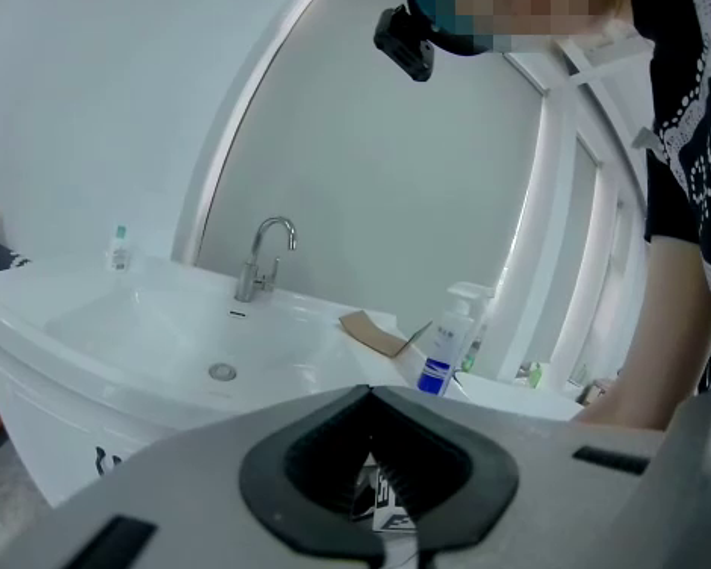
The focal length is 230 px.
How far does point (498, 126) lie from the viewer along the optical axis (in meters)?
0.965

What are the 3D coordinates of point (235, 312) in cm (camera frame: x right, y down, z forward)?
(-32.7, 7.7, 58.3)

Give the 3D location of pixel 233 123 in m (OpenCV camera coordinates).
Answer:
(-0.461, -0.593, 0.685)

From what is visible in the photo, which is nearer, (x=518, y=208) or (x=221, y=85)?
(x=221, y=85)

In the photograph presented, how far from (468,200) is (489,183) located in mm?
185

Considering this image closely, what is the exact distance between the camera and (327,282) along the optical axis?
0.931 m

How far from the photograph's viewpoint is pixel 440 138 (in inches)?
35.71

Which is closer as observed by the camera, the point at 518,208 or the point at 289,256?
the point at 289,256

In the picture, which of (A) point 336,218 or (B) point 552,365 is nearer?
(A) point 336,218

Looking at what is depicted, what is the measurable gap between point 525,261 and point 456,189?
0.625 m

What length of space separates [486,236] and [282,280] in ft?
3.419

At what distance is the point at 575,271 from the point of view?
138.9 cm

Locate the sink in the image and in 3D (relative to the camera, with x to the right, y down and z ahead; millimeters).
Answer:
(192, 333), at (-366, 112, 451)

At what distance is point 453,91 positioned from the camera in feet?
2.826

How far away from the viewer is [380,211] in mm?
919

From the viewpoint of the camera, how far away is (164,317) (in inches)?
17.46

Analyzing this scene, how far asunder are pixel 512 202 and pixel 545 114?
2.626ft

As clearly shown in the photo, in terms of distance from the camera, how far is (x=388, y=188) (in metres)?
0.905
